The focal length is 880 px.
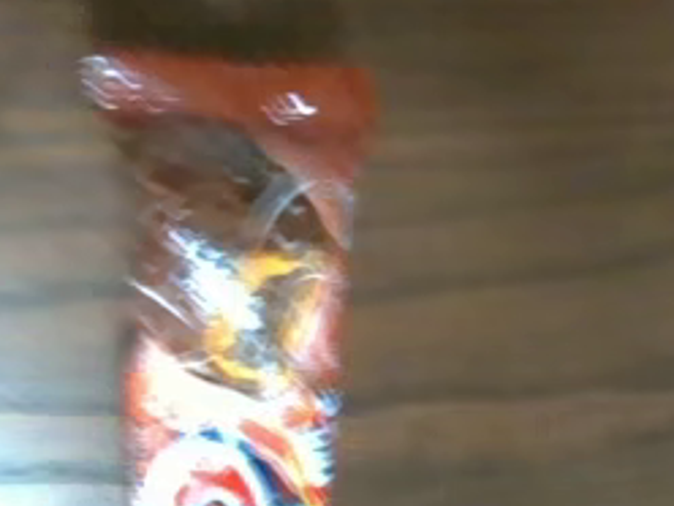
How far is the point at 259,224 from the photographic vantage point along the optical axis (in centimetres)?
16.2

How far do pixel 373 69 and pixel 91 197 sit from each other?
65 millimetres

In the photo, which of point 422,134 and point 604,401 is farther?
point 604,401

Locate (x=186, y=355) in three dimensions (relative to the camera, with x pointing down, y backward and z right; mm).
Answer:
(19, -162, -28)

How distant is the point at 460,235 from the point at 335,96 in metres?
0.052

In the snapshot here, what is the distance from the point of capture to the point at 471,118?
0.200 metres

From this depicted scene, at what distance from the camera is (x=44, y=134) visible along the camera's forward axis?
162 millimetres

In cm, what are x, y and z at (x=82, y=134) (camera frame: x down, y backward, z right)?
(-2.3, -16.5, -4.9)

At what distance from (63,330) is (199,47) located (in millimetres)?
62

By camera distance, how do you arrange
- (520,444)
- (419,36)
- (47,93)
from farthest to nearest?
(520,444)
(419,36)
(47,93)

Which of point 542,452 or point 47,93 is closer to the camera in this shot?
point 47,93

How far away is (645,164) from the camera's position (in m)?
0.223

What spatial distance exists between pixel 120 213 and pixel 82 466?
5.4cm

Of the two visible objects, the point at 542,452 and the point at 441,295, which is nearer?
the point at 441,295

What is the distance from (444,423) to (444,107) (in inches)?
2.89

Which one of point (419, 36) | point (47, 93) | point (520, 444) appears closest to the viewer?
point (47, 93)

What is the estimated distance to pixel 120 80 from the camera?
161mm

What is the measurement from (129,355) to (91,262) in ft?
0.069

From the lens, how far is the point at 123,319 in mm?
175

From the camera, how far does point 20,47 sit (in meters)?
0.157

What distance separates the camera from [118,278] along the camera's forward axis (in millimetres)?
173

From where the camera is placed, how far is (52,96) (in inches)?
6.35

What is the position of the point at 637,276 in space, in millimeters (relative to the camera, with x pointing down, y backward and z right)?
(6, -228, 73)
